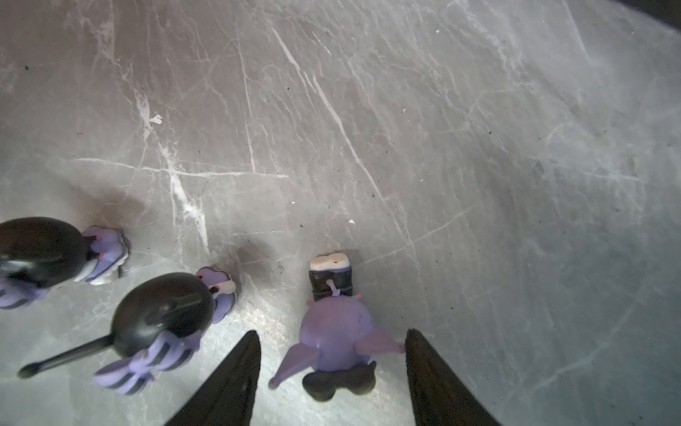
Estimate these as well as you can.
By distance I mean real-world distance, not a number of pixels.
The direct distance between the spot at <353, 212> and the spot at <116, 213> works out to 14.5 centimeters.
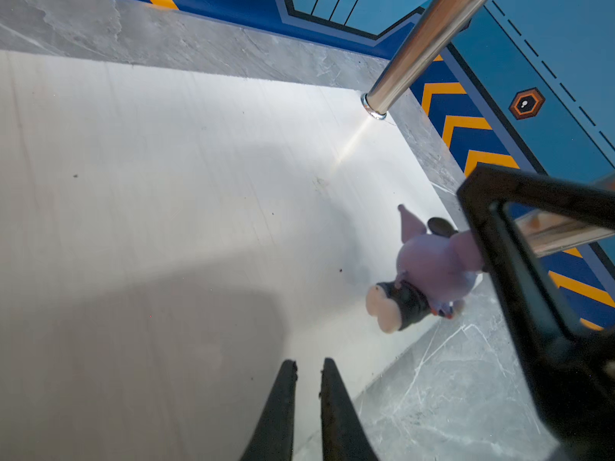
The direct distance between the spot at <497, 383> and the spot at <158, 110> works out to 38.3 centimeters.
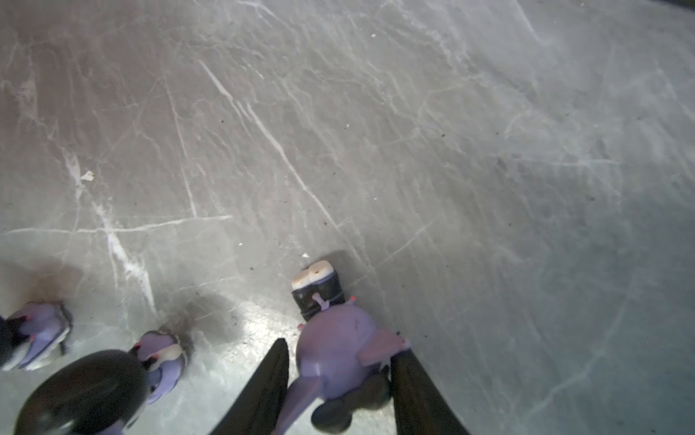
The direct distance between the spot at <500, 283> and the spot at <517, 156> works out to 6.2 centimeters.
